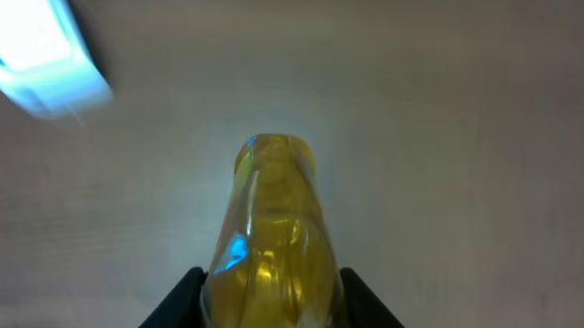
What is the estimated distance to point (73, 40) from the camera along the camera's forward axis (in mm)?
306

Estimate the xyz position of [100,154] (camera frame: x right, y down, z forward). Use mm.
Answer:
(-217, -11, 354)

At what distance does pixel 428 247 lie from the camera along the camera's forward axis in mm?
378

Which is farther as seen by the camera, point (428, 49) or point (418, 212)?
point (428, 49)

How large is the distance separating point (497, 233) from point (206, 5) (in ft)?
1.500

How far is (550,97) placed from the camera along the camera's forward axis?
436mm

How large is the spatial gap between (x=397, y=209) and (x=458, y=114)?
0.152 metres

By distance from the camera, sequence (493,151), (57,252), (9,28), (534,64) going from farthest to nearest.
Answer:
(534,64) → (493,151) → (57,252) → (9,28)

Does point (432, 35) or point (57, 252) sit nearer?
point (57, 252)

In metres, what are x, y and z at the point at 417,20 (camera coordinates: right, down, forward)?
(0.168, -0.192, 0.434)

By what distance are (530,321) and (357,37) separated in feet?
1.311

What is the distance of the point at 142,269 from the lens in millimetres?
337

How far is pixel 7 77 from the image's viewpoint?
298 mm

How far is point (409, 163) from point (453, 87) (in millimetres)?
122

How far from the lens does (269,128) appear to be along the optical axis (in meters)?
0.382

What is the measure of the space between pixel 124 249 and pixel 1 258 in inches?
4.89

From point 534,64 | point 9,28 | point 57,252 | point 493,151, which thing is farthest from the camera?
point 534,64

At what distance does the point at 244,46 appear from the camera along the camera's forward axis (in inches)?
15.66

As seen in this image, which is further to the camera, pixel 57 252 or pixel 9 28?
pixel 57 252

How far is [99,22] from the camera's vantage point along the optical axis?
383 millimetres

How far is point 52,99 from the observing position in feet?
1.106

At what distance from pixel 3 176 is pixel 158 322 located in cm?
40.0

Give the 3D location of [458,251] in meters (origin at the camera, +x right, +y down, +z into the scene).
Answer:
(0.197, 0.104, 0.382)
